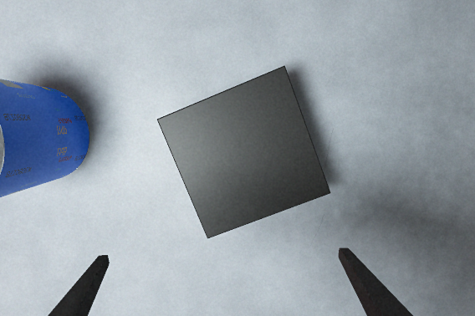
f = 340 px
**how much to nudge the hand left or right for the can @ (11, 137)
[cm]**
I'd say 11.0 centimeters left.

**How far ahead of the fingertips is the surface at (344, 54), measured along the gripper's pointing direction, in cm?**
Roughly 16.1 centimeters ahead of the tips.

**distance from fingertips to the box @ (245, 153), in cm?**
Close to 10.4 centimeters.

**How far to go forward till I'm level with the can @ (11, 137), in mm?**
Close to 62 millimeters.

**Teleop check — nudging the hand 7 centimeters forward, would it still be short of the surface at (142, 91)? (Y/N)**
Y

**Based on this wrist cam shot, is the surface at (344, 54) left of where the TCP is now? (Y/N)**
N

